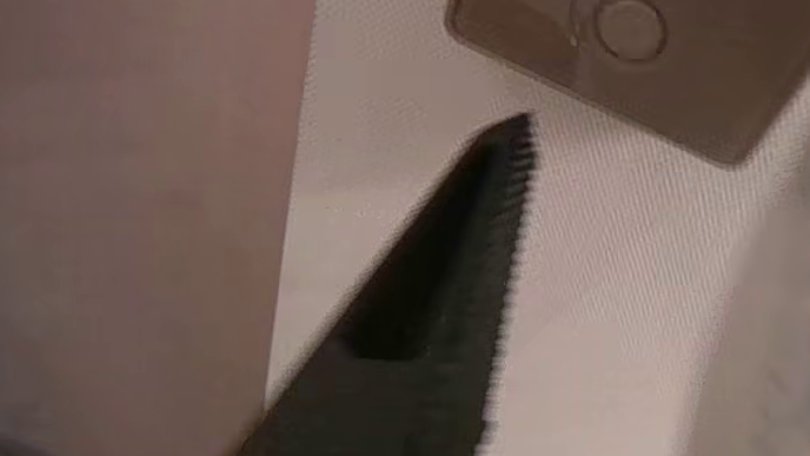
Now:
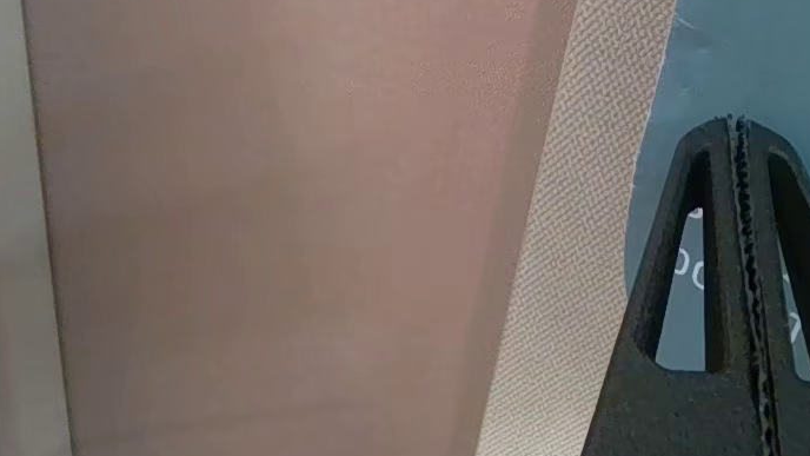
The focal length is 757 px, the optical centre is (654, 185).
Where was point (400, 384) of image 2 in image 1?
[248, 91]
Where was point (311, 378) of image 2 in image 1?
[150, 81]
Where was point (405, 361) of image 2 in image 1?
[250, 66]
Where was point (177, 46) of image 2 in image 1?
out of view
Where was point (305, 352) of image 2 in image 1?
[139, 52]
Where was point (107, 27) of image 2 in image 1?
out of view
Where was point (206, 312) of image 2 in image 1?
[15, 1]
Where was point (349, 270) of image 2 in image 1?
out of view
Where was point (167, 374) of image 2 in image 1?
out of view
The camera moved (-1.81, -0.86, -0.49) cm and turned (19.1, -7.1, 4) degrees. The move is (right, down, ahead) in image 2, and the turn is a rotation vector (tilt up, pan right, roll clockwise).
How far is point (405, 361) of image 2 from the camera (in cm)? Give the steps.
In image 1: (250, 66)
Lens distortion: small
Without the rotation = (250, 66) rotated by (-19.1, 7.1, -4) degrees = (363, 345)
Shift in x = 363 - 405 = -42 px
Pixels from centre = 363 - 654 = -291 px
Depth = (focal length * move right - pixels from centre * move ahead) / shift = (757 * (-1.81) - (-291) * (-0.49)) / (-42) = (-1370.17 - 142.59) / (-42) = -1512.76 / (-42) = 36.0 cm
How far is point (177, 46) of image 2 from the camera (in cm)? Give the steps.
In image 1: out of view, so can't triangulate
Depth by eye ≈ 33.0 cm
